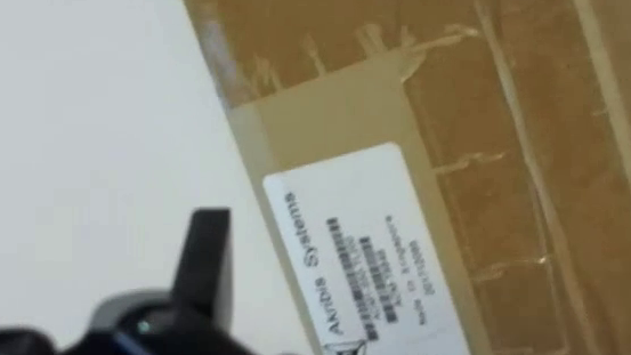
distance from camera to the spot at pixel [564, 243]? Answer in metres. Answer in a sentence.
Along the camera's viewing axis, the spot at pixel [564, 243] is 0.225 metres out.
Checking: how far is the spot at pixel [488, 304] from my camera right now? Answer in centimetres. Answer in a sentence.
The spot at pixel [488, 304] lies at roughly 24.0 centimetres from the camera.
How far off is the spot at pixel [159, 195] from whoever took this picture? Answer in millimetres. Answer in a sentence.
The z-distance from the camera to the spot at pixel [159, 195] is 333 millimetres.
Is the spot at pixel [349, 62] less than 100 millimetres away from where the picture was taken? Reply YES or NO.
NO
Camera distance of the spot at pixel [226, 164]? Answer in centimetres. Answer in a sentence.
The spot at pixel [226, 164] lies at roughly 31.9 centimetres from the camera.
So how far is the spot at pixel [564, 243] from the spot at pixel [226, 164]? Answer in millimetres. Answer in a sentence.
In the real scene, the spot at pixel [564, 243] and the spot at pixel [226, 164] are separated by 140 millimetres, point to point.
